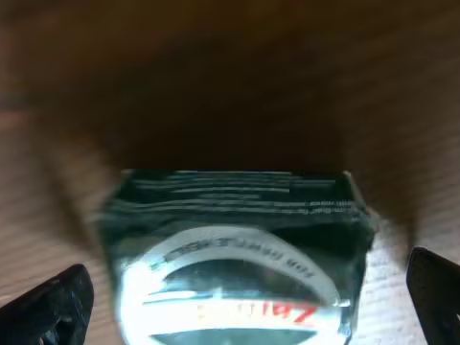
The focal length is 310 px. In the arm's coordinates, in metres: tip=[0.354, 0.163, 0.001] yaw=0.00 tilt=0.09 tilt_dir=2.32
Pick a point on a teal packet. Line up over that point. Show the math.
Teal packet: pixel (236, 245)
Where the gripper would land: (240, 285)
Gap right in the picture ~ 0.000 m
Gap up in the picture ~ 0.025 m
Picture right, in the arm's axes = (cos(yaw), sin(yaw)) = (cos(0.00), sin(0.00)) = (1.000, 0.000)
Picture up, in the arm's axes = (-sin(yaw), cos(yaw)) = (0.000, 1.000)
Move = gap right * picture right + gap up * picture up = 0.000 * (1.000, 0.000) + 0.025 * (0.000, 1.000) = (0.000, 0.025) m
New position = tip + move = (0.354, 0.163) + (0.000, 0.025) = (0.354, 0.188) m
Length of the move = sqrt(0.000**2 + 0.025**2) = 0.025 m
Lined up already (within 0.02 m)? 0.025 >= 0.02, so no
